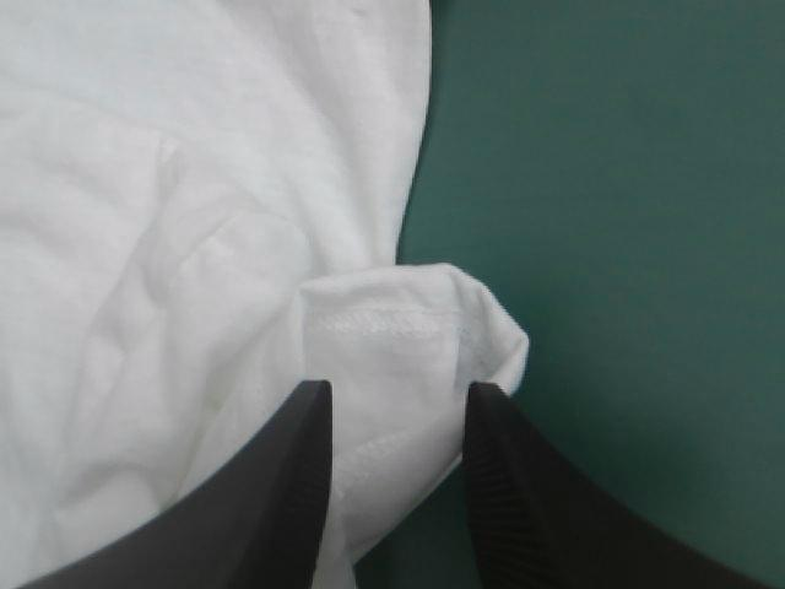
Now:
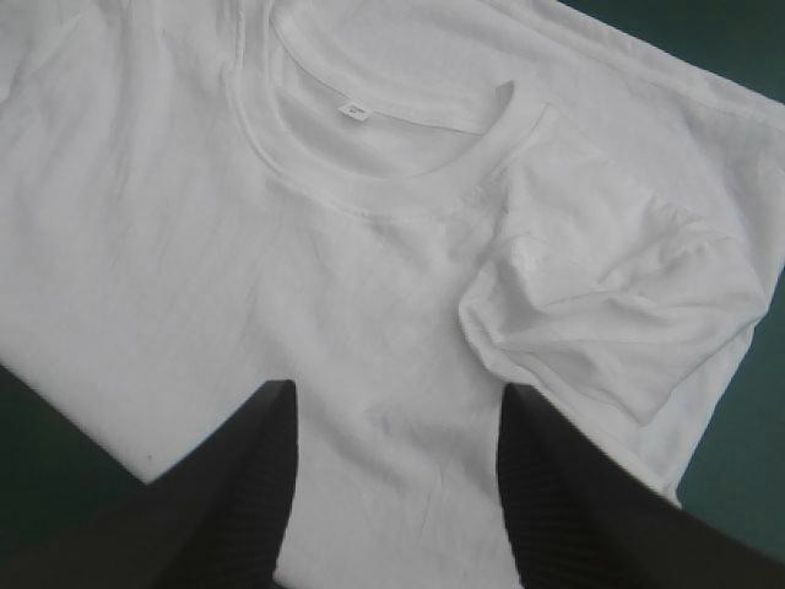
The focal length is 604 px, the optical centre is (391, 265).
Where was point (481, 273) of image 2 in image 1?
out of view
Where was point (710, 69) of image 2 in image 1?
out of view
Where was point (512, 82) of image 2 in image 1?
out of view
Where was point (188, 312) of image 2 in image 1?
out of view
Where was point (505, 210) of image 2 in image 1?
out of view
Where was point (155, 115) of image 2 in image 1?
out of view
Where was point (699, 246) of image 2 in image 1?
[251, 203]
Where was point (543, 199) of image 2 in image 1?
out of view
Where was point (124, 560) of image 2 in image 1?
on the gripper
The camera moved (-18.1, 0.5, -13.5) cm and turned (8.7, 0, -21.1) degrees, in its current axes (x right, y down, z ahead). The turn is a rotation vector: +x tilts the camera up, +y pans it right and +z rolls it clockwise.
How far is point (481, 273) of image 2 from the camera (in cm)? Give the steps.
Match in image 1: out of view, so can't triangulate
Depth ≈ 30.3 cm
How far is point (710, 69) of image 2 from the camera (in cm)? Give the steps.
Match in image 1: out of view, so can't triangulate
Depth ≈ 32.8 cm
